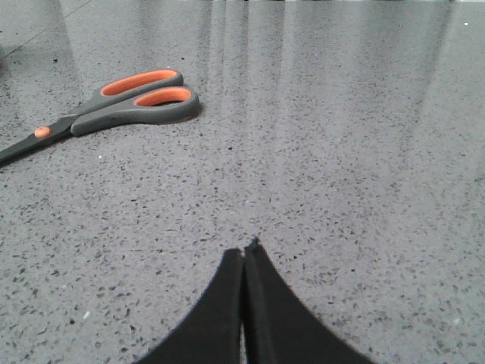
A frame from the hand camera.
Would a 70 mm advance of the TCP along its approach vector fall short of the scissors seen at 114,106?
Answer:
yep
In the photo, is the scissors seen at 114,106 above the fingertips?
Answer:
yep
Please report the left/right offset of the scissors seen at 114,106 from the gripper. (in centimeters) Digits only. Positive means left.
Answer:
+9.4
